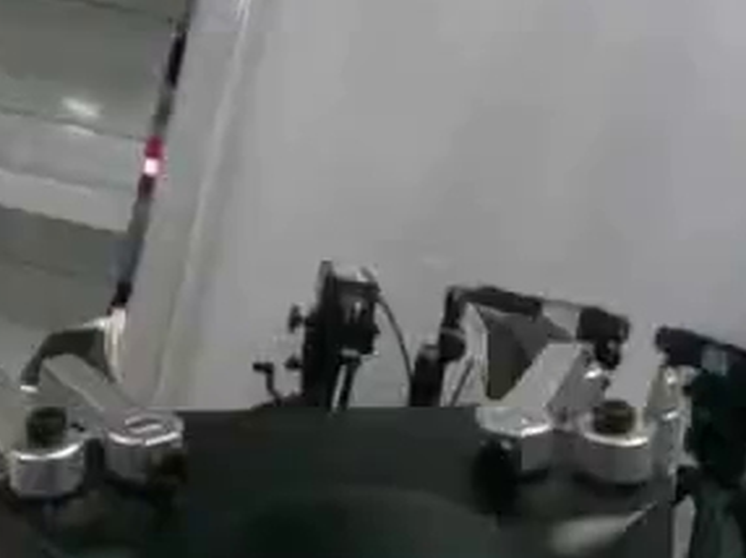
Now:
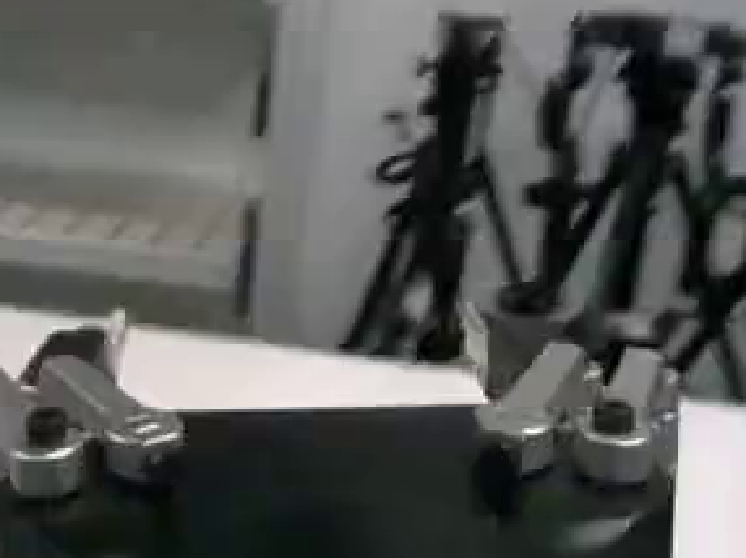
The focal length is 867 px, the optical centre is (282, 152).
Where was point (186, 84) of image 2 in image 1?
[54, 302]
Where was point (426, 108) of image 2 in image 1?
[294, 365]
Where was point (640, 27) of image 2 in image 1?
[513, 305]
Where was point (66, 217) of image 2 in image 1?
out of view
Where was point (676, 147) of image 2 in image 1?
hidden
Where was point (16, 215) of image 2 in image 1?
out of view
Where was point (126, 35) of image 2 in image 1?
out of view
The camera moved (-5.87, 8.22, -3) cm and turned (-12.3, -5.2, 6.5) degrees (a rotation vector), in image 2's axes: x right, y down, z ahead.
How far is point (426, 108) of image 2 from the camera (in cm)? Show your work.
Same point in image 1: (294, 365)
Lens distortion: small
Corrected for the turn = (294, 365) rotated by (12.3, 5.2, -6.5) degrees = (385, 169)
Shift in y = 169 - 108 = 61 px
Pixels from centre = 169 - 152 = 17 px
Depth = (focal length * move down - pixels from centre * move ahead) / shift = (867 * 8.22 - 17 * (-3)) / 61 = (7126.74 - (-51)) / 61 = 7177.74 / 61 = 117.7 cm
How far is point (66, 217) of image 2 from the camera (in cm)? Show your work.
Same point in image 1: out of view, so can't triangulate
Depth by eye: about 119.8 cm
